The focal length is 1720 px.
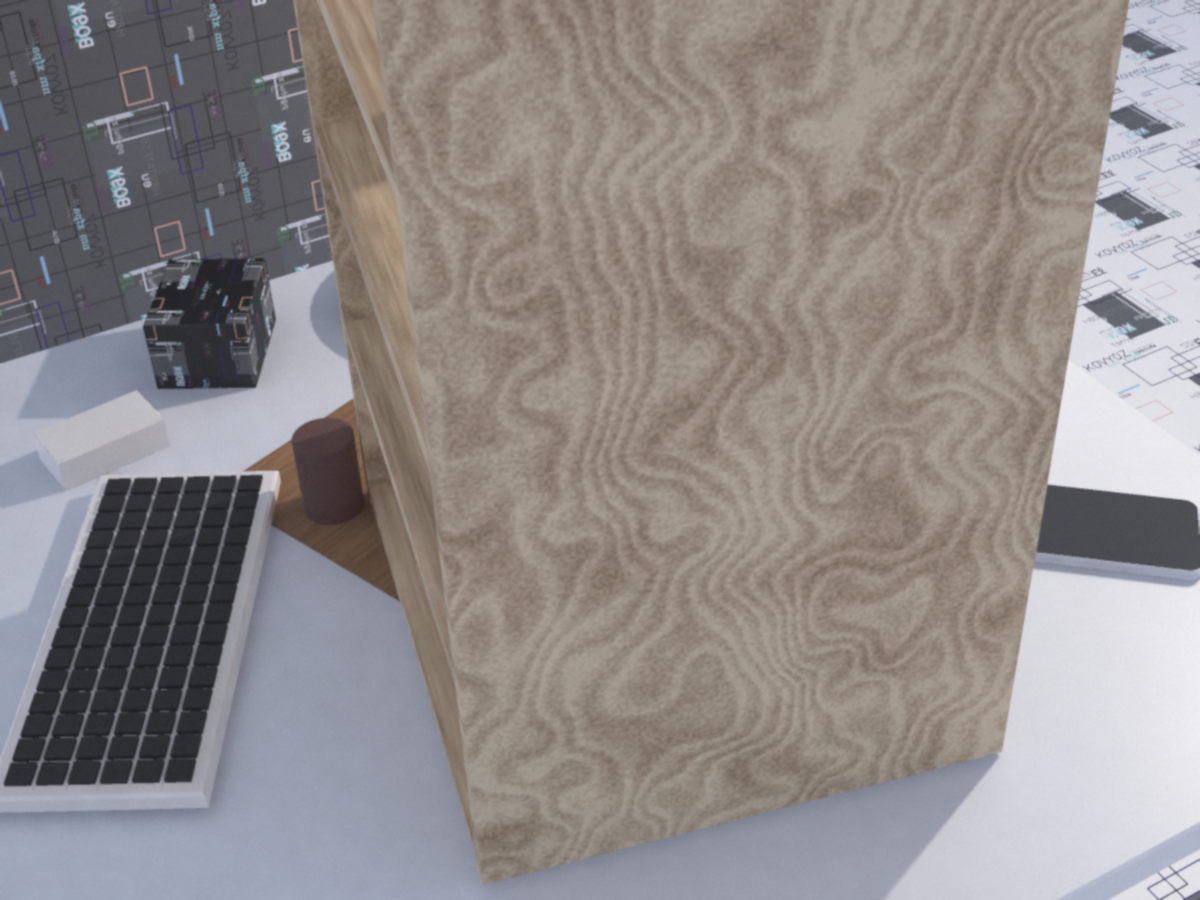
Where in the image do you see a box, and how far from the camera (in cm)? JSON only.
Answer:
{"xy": [210, 323], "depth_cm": 131.2}

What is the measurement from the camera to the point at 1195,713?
1054 millimetres

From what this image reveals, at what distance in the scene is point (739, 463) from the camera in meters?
0.83

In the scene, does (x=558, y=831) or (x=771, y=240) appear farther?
(x=558, y=831)

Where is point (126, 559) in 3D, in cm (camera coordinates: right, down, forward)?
(-32.1, 7.4, 116.7)

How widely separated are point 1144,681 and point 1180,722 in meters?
0.04

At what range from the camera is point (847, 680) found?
3.123ft

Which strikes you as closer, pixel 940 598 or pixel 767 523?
pixel 767 523

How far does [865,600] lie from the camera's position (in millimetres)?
917

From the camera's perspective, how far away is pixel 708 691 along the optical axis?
36.40 inches

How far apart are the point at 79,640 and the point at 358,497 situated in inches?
8.44

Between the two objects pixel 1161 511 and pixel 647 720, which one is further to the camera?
pixel 1161 511

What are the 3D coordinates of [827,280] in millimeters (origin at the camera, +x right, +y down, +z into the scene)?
(103, -77, 780)

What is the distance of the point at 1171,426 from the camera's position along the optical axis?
8.665 feet

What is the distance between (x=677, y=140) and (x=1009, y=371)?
23.3 centimetres

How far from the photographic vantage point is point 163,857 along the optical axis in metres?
0.99

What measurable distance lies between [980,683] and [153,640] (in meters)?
0.52

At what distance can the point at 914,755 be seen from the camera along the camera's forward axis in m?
1.01

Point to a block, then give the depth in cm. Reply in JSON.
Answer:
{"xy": [101, 439], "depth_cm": 126.1}
